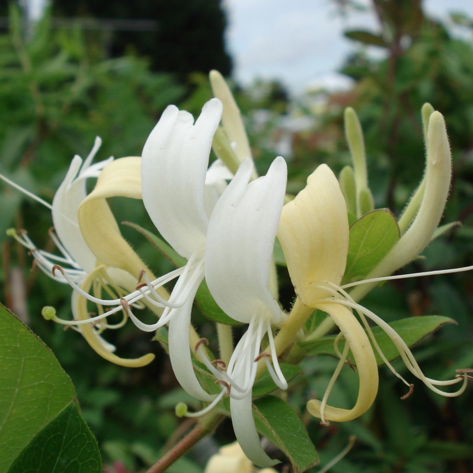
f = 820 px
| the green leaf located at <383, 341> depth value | 122 mm |
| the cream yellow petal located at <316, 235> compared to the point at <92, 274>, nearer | The cream yellow petal located at <316, 235> |
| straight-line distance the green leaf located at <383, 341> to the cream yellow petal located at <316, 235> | 28 mm |
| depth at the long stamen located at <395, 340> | 111 mm |
